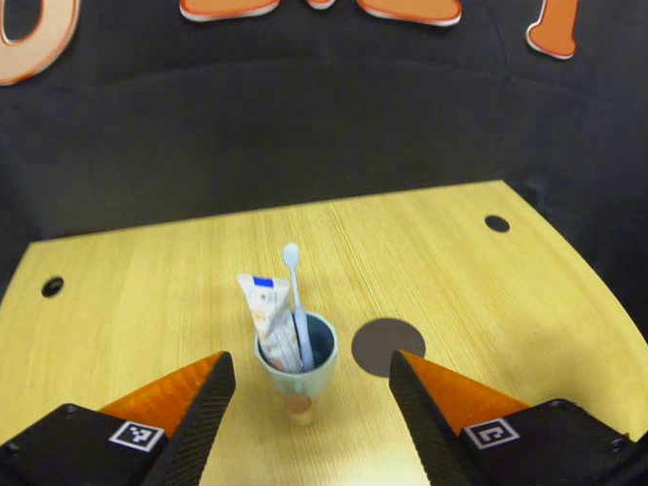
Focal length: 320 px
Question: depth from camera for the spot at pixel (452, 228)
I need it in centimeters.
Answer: 50.0 cm

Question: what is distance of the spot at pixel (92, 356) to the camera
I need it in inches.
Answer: 12.3 in

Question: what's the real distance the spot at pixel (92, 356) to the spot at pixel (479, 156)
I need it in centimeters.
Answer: 76.9 cm

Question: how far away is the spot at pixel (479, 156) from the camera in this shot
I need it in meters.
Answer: 0.540 m

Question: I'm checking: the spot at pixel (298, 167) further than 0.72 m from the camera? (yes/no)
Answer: no

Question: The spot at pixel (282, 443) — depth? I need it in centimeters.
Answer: 24.6 cm

